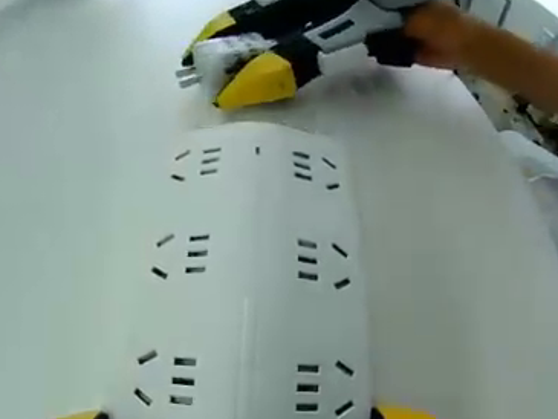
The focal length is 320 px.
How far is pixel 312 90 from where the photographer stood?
228 millimetres

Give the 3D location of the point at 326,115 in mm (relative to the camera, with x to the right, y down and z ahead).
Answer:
(33, -64, 213)

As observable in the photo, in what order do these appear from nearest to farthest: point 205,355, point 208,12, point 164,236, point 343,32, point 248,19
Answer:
1. point 205,355
2. point 164,236
3. point 343,32
4. point 248,19
5. point 208,12

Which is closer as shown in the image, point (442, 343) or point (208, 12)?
point (442, 343)

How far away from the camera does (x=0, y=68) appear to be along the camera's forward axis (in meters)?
0.26

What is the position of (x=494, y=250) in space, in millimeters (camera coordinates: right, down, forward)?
(137, 18, 169)

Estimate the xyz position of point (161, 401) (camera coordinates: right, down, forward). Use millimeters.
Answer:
(-35, 59, 82)

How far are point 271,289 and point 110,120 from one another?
168 mm

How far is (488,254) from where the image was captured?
0.17 metres

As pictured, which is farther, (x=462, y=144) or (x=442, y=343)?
(x=462, y=144)

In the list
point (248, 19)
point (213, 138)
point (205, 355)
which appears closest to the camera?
point (205, 355)

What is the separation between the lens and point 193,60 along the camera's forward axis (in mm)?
193

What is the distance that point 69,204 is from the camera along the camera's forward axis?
0.15 metres

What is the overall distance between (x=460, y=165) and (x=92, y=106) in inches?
10.58

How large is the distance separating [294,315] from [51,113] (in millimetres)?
232

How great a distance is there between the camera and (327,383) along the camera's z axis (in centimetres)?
9.3

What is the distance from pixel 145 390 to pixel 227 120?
6.40 inches

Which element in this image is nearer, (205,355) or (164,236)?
(205,355)

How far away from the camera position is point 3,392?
3.54 inches

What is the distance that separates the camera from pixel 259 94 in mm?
184

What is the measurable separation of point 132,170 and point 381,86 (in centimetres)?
20.3

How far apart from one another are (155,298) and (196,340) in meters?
0.02

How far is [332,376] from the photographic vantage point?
0.09m
